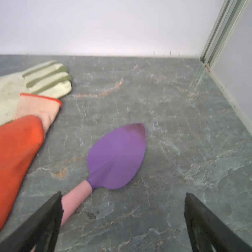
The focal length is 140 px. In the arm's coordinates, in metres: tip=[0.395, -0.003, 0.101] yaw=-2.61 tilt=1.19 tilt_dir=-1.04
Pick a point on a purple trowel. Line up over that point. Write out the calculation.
Purple trowel: at (116, 157)
Going straight down, the gripper lands at: (120, 224)
Error right in the picture ~ -0.005 m
Error up in the picture ~ 0.072 m
Picture right, in the arm's axes = (cos(yaw), sin(yaw)) = (cos(-2.61), sin(-2.61)) = (-0.862, -0.507)
Picture up, in the arm's axes = (-sin(yaw), cos(yaw)) = (0.507, -0.862)
Move = error right * picture right + error up * picture up = -0.005 * (-0.862, -0.507) + 0.072 * (0.507, -0.862) = (0.041, -0.060) m
Goal = tip + move = (0.395, -0.003) + (0.041, -0.060) = (0.436, -0.063) m
Distance to move = sqrt(0.041**2 + (-0.060)**2) = 0.073 m
Lined up before moving (within 0.02 m)? 0.073 >= 0.02, so no
